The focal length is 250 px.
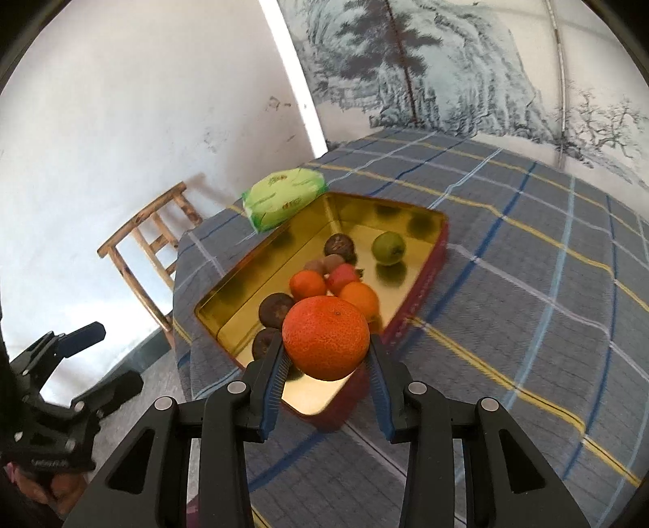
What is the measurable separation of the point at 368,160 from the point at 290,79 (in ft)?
2.584

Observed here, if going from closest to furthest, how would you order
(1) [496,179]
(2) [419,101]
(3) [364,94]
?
(1) [496,179]
(2) [419,101]
(3) [364,94]

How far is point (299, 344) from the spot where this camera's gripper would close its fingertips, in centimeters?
2.9

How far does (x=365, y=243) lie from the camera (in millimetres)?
311

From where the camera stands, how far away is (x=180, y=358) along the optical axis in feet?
0.904

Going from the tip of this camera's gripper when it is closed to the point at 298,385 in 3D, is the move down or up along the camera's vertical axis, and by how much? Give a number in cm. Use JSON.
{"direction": "down", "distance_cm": 6.0}

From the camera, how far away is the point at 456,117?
575 mm

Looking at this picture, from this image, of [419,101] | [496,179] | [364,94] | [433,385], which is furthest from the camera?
[364,94]

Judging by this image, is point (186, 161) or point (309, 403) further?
point (186, 161)

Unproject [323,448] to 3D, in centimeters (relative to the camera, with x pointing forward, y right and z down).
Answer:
(15.8, -0.1, 13.3)

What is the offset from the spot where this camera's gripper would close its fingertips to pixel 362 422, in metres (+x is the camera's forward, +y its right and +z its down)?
(0.037, 0.028, 0.077)

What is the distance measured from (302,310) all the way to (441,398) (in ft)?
0.228

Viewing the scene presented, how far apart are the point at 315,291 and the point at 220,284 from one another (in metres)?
0.103

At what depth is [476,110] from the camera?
1.672 ft

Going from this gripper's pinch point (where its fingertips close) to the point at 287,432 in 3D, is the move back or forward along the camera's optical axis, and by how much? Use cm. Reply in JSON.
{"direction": "forward", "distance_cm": 4.3}

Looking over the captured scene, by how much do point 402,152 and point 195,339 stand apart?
1.829 feet

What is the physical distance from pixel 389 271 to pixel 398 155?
0.370 meters

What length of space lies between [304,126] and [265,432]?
1.259m

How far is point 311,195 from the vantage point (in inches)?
14.85

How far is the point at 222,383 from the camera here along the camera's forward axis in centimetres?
21.6

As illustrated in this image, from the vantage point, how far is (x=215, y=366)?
23.2 centimetres

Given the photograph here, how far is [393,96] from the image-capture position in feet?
2.202

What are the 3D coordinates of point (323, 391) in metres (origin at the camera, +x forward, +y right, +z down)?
(0.193, -0.001, 0.097)

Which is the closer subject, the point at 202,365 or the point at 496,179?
the point at 202,365

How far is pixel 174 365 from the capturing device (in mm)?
1051

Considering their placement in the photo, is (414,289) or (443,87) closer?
(414,289)

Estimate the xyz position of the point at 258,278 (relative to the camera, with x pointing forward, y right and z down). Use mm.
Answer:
(290, -78, 5)
